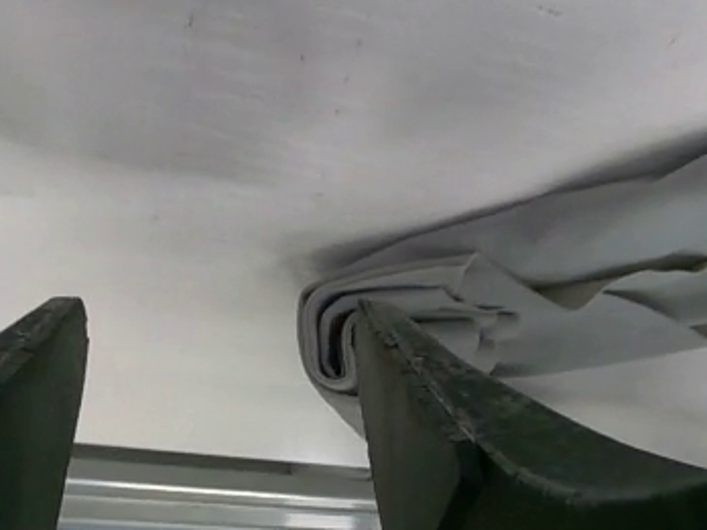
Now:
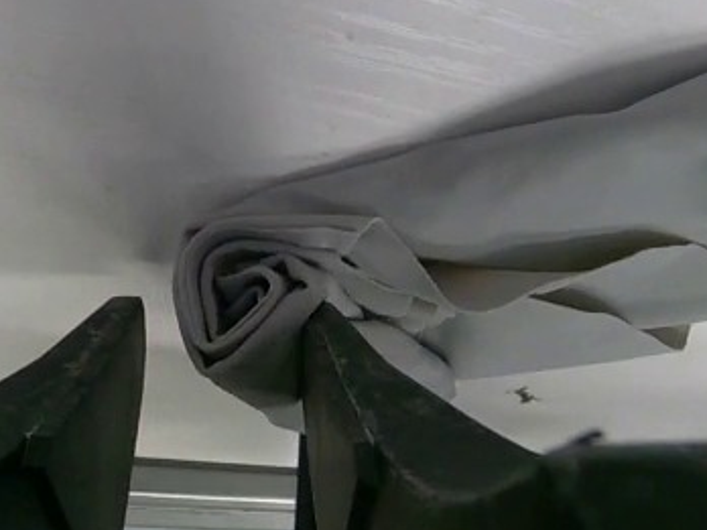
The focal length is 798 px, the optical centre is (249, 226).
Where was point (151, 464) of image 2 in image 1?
[151, 457]
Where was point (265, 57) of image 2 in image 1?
[271, 122]
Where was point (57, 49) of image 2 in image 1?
[122, 115]
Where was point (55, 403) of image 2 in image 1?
on the gripper
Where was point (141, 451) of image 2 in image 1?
[153, 442]
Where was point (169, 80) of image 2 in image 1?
[201, 137]
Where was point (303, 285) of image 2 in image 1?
moved
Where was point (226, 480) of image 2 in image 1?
[225, 471]
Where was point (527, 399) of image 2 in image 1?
hidden
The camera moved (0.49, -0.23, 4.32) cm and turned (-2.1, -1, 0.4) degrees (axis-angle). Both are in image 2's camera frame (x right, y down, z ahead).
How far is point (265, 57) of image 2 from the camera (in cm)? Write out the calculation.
In image 1: (271, 122)
Lens distortion: small
With the camera's turn undone = (271, 122) rotated by (2.1, 1, -0.4) degrees = (284, 92)
Parallax in y = 92 − 57 = 35 px
Pixels from centre = 92 − 226 = -134 px
Depth = (focal length × move down − pixels from centre × move ahead) ÷ parallax = (798 × (-0.23) − (-134) × 4.32) ÷ 35 = (-183.54 − (-578.88)) ÷ 35 = 395.34 ÷ 35 = 11.3 cm
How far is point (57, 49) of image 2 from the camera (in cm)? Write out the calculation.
In image 1: (122, 115)
Lens distortion: small
With the camera's turn undone = (122, 115) rotated by (2.1, 1, -0.4) degrees = (135, 86)
Parallax in x = 135 − 57 = 78 px
Pixels from centre = 135 − 249 = -114 px
Depth = (focal length × move right − pixels from centre × move ahead) ÷ parallax = (798 × 0.49 − (-114) × 4.32) ÷ 78 = (391.02 − (-492.48)) ÷ 78 = 883.5 ÷ 78 = 11.3 cm
